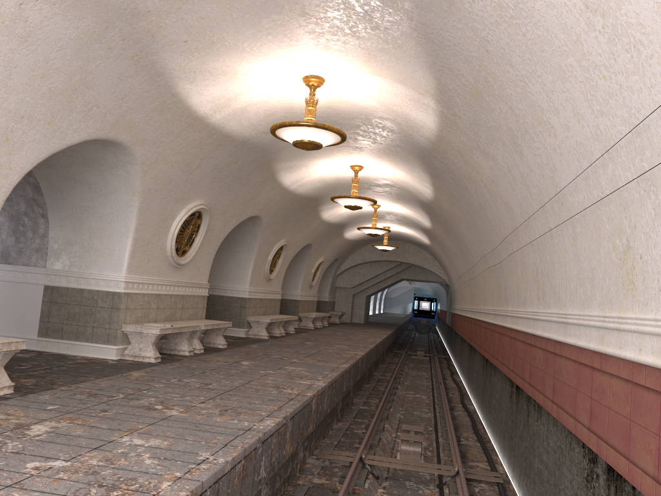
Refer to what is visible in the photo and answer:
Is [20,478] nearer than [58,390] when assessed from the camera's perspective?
Yes

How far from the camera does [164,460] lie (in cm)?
381

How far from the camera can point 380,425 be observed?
32.3 feet

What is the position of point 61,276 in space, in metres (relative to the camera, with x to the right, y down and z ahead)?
(-4.03, 0.43, 8.59)

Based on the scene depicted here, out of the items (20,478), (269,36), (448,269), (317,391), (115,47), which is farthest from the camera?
(448,269)

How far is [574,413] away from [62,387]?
16.1 ft

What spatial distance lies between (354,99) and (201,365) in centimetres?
448

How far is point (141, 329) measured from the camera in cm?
837

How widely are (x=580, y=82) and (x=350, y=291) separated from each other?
24.9m

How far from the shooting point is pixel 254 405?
5.88m

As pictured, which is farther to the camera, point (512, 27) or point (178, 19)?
point (178, 19)

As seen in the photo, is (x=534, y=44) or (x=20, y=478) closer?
(x=20, y=478)

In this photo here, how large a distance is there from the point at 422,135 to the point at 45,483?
6684 millimetres

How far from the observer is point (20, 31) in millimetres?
4895

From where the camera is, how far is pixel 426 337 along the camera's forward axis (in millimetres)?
41855

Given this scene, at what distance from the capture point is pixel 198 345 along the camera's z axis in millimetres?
10018

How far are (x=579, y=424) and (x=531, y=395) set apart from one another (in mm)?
1968

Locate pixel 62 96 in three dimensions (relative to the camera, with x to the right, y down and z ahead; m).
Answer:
(-2.72, -1.54, 5.82)

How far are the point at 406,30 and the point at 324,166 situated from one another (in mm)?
6873

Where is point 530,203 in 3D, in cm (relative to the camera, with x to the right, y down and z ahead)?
(202, -45, 578)

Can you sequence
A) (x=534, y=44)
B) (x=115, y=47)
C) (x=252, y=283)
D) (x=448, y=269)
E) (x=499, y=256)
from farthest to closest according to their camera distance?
1. (x=448, y=269)
2. (x=252, y=283)
3. (x=499, y=256)
4. (x=115, y=47)
5. (x=534, y=44)

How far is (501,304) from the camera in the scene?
9.15 metres

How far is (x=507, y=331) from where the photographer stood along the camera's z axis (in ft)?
27.5
